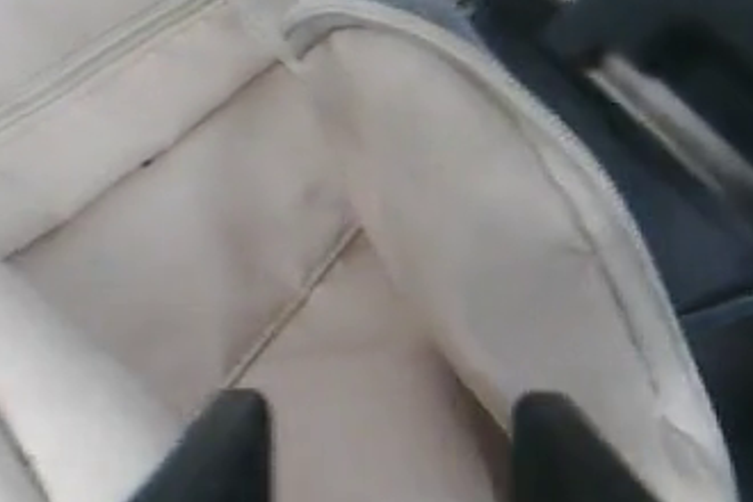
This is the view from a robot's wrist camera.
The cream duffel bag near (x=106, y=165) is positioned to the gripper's left.
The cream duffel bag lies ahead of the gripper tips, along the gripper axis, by twenty centimetres.
